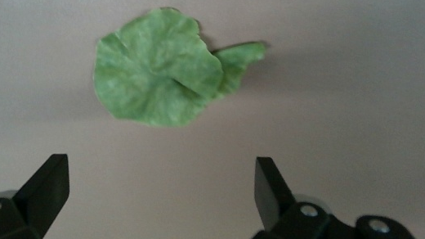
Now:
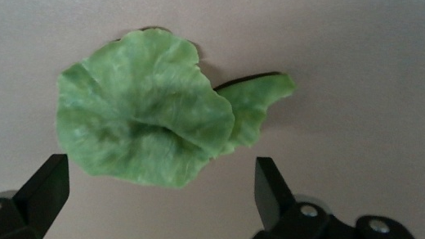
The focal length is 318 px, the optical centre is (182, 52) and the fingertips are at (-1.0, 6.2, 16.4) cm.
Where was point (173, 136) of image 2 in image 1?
[179, 86]
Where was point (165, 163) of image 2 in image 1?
[172, 107]
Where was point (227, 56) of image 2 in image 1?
[219, 29]
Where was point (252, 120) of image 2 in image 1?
[235, 74]
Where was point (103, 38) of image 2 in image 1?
[131, 14]
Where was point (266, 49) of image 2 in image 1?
[246, 25]
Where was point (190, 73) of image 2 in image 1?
[193, 39]
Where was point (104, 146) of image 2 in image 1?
[129, 93]
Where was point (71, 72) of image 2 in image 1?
[107, 39]
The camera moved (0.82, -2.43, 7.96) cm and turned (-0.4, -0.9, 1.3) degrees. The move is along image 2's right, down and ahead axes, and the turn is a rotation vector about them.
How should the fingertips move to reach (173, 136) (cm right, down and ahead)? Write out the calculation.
Match in image 1: (179, 86)
Lens distortion: small
With the camera's turn undone = (179, 86) rotated by (0.4, 0.9, -1.3) degrees = (185, 84)
Disparity in y = 84 - 136 = -52 px
Pixels from centre = 84 - 52 = 32 px
Depth = (focal length · move down - pixels from centre · move ahead) / disparity = (318 · (-2.43) - 32 · 7.96) / (-52) = (-772.74 - 254.72) / (-52) = -1027.46 / (-52) = 19.8 cm
Right of the camera = (x - centre x) · depth / focal length = (173 - 182) · 19.8 / 318 = -0.6 cm
Down from the camera = (y - centre y) · depth / focal length = (136 - 52) · 19.8 / 318 = 5.2 cm
From the fingertips = (right, down, depth) - fingertips = (-0.6, 5.2, 19.8) - (-1.0, 6.2, 16.4) = (0.4, -1.0, 3.4) cm
Between the fingers? no
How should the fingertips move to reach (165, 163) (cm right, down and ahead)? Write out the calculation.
Match in image 1: (172, 107)
Lens distortion: small
With the camera's turn undone = (172, 107) rotated by (0.4, 0.9, -1.3) degrees = (178, 105)
Disparity in y = 105 - 163 = -58 px
Pixels from centre = 105 - 52 = 53 px
Depth = (focal length · move down - pixels from centre · move ahead) / disparity = (318 · (-2.43) - 53 · 7.96) / (-58) = (-772.74 - 421.88) / (-58) = -1194.62 / (-58) = 20.6 cm
Right of the camera = (x - centre x) · depth / focal length = (165 - 182) · 20.6 / 318 = -1.1 cm
Down from the camera = (y - centre y) · depth / focal length = (163 - 52) · 20.6 / 318 = 7.2 cm
From the fingertips = (right, down, depth) - fingertips = (-1.1, 7.2, 20.6) - (-1.0, 6.2, 16.4) = (-0.1, 1.0, 4.2) cm
Between the fingers? no
